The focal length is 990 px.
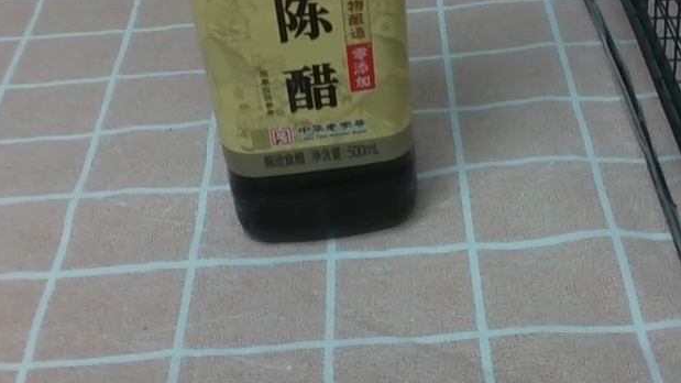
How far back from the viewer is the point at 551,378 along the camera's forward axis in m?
0.293

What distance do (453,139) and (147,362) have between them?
0.147m

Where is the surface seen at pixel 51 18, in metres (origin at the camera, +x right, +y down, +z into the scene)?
(-0.138, -0.083, 0.485)

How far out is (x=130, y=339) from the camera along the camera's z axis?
0.322m

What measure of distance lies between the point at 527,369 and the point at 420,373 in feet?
0.106

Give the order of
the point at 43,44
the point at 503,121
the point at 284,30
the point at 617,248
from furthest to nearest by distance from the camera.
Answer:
the point at 43,44 > the point at 503,121 > the point at 617,248 > the point at 284,30

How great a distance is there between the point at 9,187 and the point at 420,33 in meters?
0.186

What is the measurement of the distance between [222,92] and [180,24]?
0.552 ft

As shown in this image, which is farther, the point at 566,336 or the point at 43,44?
the point at 43,44

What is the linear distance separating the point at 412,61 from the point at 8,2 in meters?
0.210

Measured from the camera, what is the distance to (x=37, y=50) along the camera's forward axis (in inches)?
18.25

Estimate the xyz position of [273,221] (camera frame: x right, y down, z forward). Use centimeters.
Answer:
(-2.3, 1.0, 34.2)

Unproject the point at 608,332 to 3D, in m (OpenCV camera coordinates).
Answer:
(0.083, 0.044, 0.304)

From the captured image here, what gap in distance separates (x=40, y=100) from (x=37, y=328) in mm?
135

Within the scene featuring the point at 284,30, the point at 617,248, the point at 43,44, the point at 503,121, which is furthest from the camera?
the point at 43,44

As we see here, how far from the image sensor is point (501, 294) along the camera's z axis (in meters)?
0.321

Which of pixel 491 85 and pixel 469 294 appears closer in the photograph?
pixel 469 294

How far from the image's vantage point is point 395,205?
342mm

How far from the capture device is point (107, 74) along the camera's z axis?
0.442 meters

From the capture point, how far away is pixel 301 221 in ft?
1.126

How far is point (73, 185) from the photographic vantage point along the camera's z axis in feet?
1.264

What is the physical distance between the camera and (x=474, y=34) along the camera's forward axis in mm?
439
